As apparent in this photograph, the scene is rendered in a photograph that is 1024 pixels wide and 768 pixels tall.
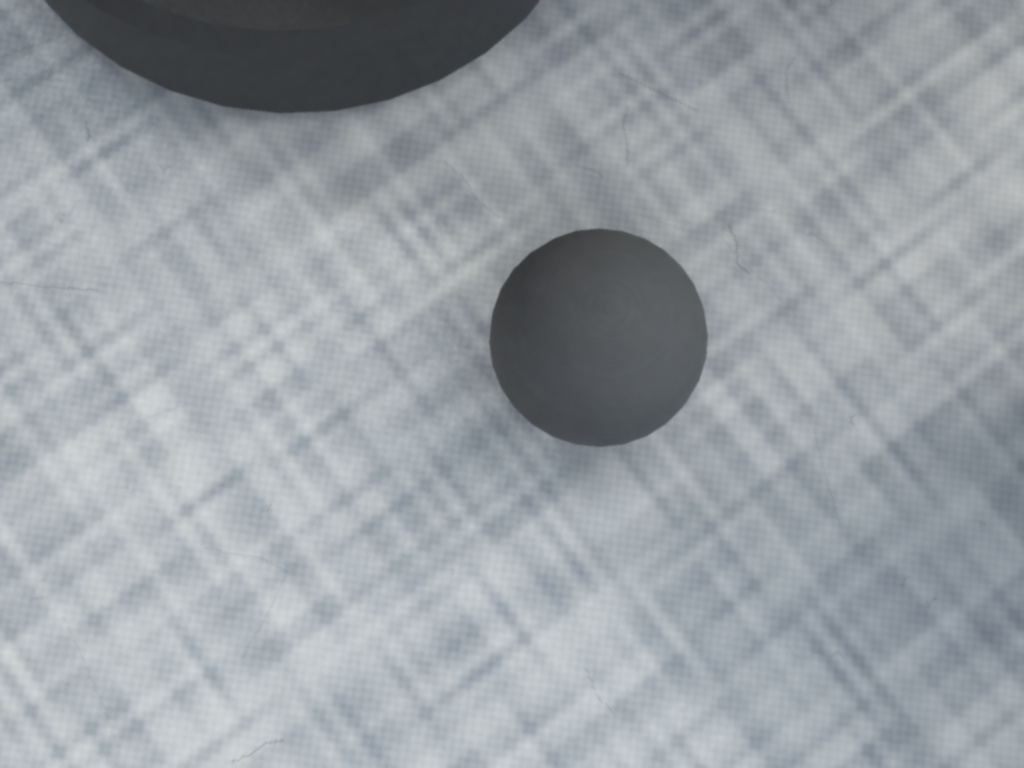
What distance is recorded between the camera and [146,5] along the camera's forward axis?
321 millimetres

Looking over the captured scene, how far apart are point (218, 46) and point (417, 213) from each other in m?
0.055

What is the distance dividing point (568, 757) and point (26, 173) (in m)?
0.165

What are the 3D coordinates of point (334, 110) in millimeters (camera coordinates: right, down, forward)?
(-38, -58, 351)

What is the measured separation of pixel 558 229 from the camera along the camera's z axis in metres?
0.352

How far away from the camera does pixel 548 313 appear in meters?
0.306

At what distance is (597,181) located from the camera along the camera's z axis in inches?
13.98

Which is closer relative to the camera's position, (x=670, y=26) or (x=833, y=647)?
(x=833, y=647)

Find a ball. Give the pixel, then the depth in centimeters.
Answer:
(598, 337), 30.3 centimeters

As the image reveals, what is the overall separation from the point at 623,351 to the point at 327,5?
3.57 inches

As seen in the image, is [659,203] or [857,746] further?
[659,203]

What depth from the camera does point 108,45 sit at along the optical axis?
1.123ft

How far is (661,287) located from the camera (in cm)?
30.8

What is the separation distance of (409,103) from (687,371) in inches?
3.62

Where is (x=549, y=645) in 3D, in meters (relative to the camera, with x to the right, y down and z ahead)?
(0.008, 0.052, 0.331)

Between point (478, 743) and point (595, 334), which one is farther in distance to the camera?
point (478, 743)

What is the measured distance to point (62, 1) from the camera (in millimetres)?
336

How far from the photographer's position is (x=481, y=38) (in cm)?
34.7
